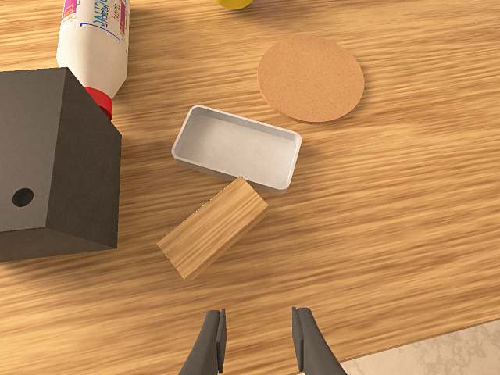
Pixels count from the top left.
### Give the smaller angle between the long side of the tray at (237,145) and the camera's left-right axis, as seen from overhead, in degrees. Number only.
17

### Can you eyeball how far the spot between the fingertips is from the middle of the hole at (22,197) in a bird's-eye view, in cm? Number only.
12.4

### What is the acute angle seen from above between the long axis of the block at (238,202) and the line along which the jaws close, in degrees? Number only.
40

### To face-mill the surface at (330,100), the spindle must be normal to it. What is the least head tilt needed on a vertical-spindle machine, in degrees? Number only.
0

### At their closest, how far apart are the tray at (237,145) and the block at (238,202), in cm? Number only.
0.5

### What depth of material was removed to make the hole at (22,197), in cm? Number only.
0.5

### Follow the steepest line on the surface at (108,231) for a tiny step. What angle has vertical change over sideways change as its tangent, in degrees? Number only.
90

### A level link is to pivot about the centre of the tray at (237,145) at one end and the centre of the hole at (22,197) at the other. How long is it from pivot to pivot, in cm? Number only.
11.9

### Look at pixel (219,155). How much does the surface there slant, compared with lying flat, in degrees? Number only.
0

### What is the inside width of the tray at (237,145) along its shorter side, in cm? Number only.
4.8

